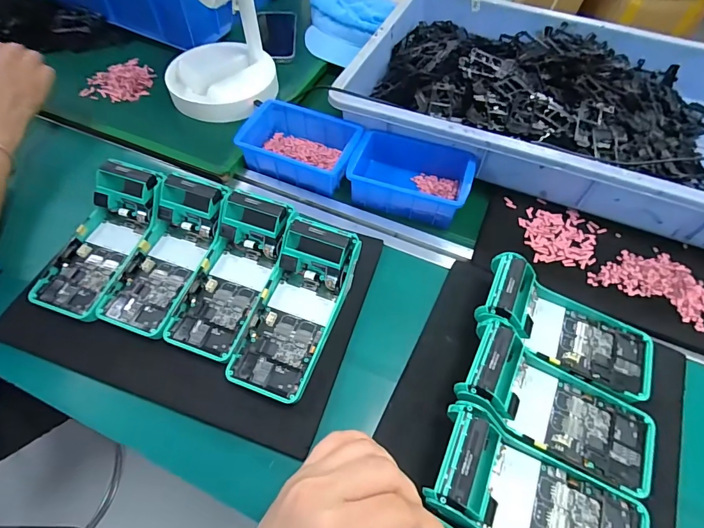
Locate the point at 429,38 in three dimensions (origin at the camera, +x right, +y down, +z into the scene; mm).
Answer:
(124, -363, 630)

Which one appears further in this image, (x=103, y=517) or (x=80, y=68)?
(x=103, y=517)

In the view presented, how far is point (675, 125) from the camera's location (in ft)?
1.785

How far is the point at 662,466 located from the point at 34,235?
0.687 m

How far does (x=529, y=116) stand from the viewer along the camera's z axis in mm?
507

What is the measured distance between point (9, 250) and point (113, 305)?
16.7 cm

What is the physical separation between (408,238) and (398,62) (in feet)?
0.922

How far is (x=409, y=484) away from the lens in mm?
222

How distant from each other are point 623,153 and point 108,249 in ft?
1.994

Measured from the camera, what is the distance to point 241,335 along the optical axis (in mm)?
373

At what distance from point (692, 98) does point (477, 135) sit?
431mm

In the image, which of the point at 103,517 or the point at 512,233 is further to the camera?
the point at 103,517

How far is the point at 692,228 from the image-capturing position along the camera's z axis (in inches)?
17.72

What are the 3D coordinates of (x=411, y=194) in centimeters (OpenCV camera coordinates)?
(7.1, -8.4, 46.8)

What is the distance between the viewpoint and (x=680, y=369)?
384 millimetres

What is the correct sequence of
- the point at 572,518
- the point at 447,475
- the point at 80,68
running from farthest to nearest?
the point at 80,68
the point at 572,518
the point at 447,475

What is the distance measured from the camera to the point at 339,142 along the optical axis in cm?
53.5

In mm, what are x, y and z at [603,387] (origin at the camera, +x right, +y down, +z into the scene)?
(230, 113, 360)

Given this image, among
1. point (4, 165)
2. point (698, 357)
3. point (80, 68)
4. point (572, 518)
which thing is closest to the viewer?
point (572, 518)

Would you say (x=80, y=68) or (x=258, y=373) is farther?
(x=80, y=68)

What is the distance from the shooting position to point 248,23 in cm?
53.7

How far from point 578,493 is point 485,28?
2.161 ft

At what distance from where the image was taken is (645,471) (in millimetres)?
325
